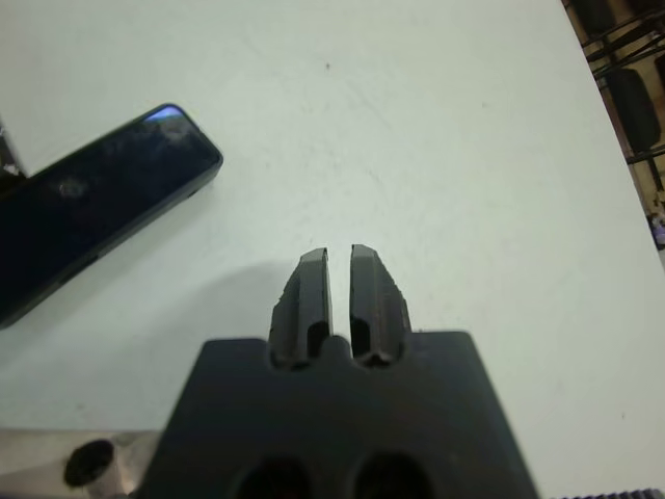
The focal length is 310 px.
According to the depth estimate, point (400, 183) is 7 inches from the camera.
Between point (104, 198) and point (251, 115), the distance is 3 inches.
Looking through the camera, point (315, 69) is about 7 inches away.
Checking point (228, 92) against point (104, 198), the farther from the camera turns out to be point (228, 92).
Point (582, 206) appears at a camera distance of 12 inches.
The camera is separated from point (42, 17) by 4 inches.
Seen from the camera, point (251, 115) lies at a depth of 6 inches.
